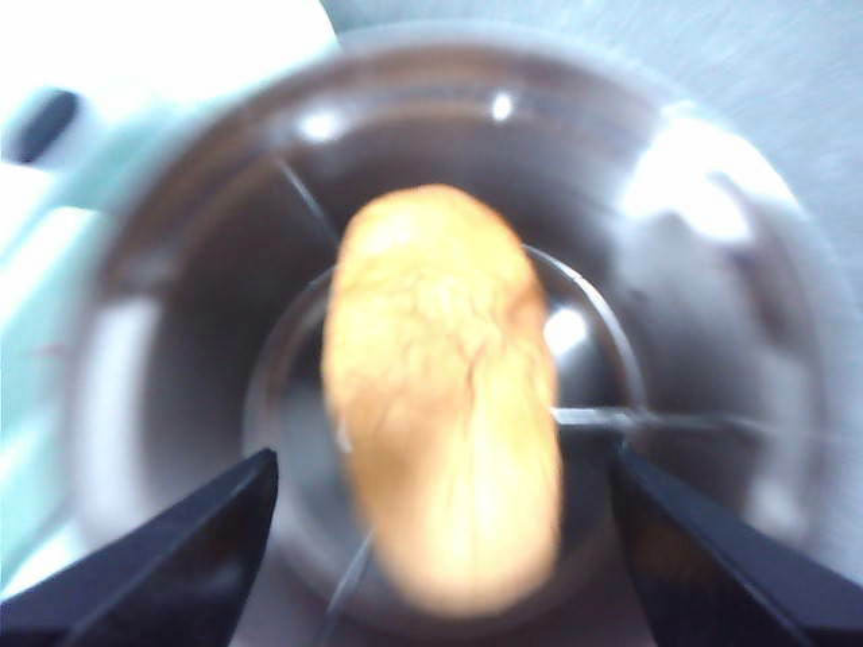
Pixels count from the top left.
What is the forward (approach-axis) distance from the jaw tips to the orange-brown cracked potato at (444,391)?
Approximately 0.3 in.
